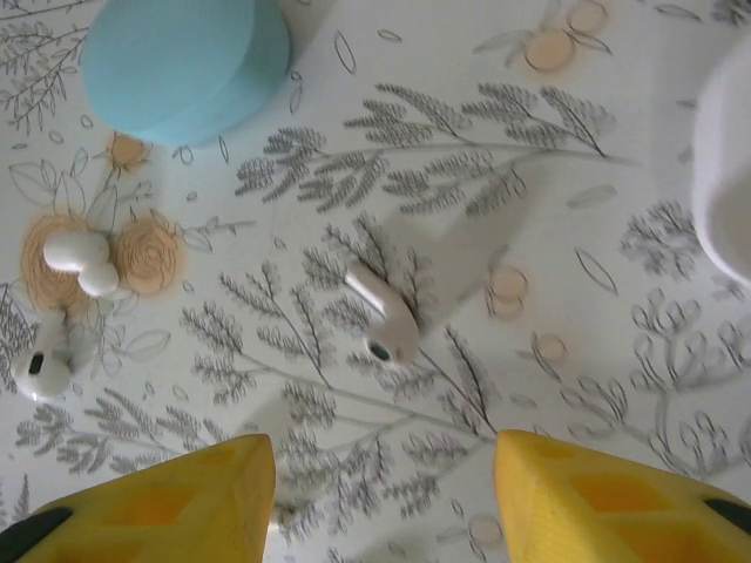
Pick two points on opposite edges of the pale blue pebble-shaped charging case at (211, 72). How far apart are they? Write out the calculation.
True size ≈ 5.7 cm
Edge pixels: (83, 72), (285, 72)
Size in pixels = 285 − 83 = 202 px
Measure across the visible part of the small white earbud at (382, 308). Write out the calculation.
True size ≈ 2.8 cm
Edge pixels: (371, 272), (400, 365)
Size in pixels = √((400 − 371)² + (365 − 272)²) = 97 px
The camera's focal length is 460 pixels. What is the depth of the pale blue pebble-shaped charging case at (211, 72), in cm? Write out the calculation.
Distance from the camera = focal length × true size / size in pixels = 460 × 5.7 / 202 = 13.0 cm
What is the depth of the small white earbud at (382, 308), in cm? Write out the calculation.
Distance from the camera = focal length × true size / size in pixels = 460 × 2.8 / 97 = 13.3 cm
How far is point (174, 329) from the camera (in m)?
0.156
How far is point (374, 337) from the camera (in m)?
0.129
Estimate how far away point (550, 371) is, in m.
0.120
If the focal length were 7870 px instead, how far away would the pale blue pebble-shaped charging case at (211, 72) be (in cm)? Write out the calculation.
Distance from the camera = focal length × true size / size in pixels = 7870 × 5.7 / 202 = 222.1 cm
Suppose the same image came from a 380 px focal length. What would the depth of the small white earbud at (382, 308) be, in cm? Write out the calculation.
Distance from the camera = focal length × true size / size in pixels = 380 × 2.8 / 97 = 11.0 cm
